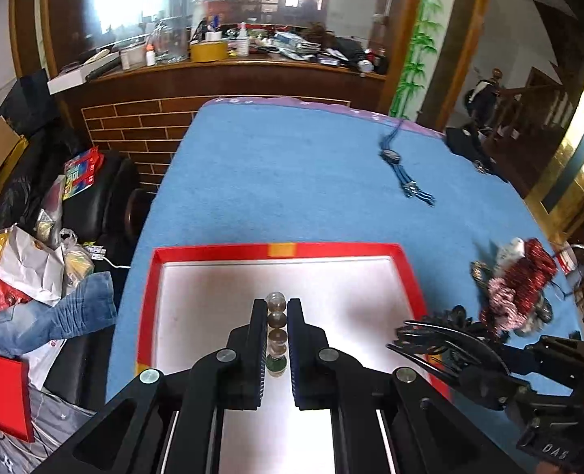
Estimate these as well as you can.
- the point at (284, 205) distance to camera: 32 centimetres
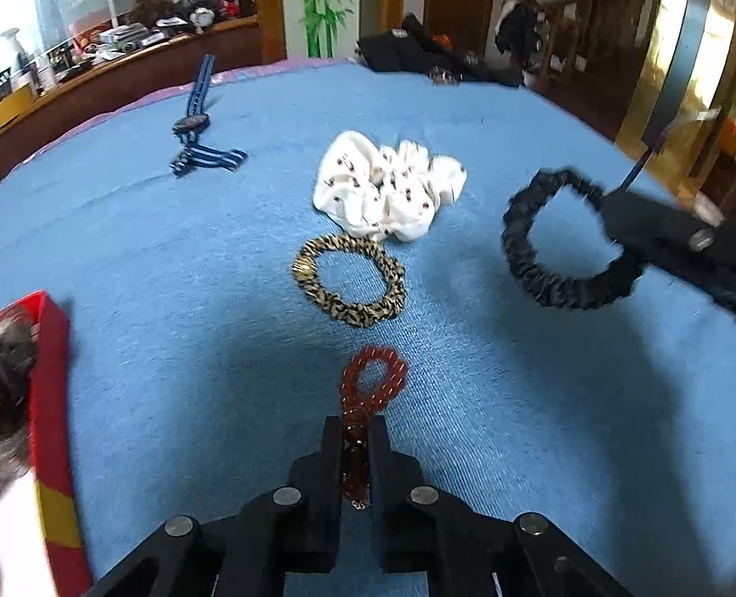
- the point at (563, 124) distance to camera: 38 centimetres
